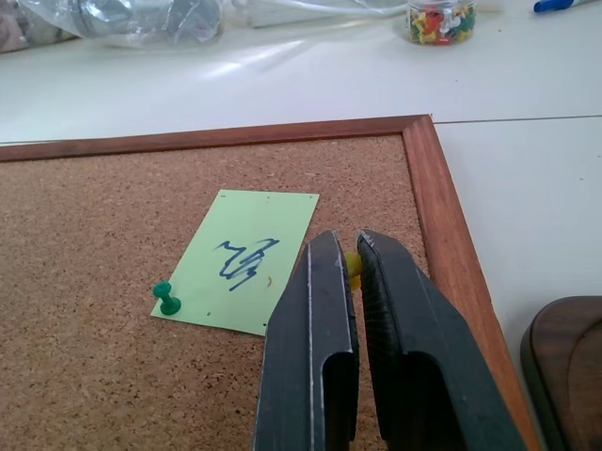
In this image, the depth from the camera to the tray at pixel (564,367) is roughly 11 centimeters.
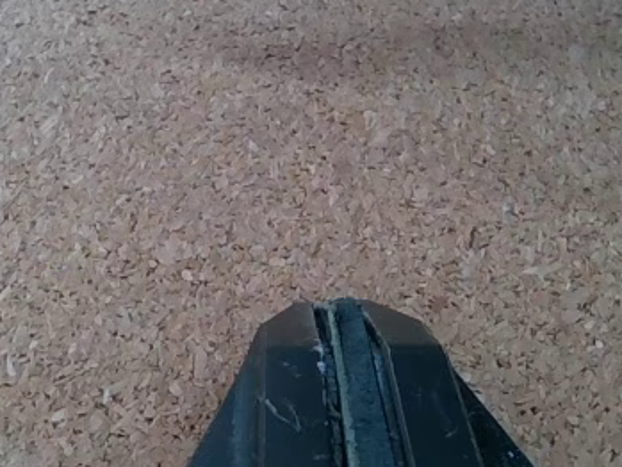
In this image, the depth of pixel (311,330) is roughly 9 centimeters.
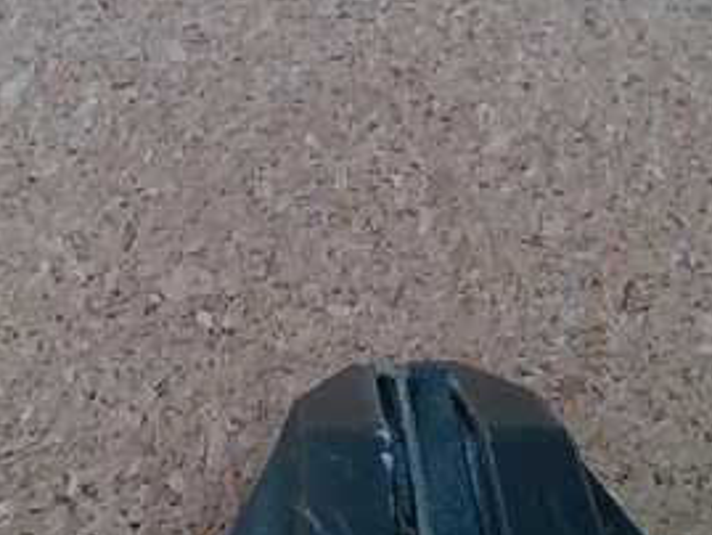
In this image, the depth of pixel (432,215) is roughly 12 centimeters.
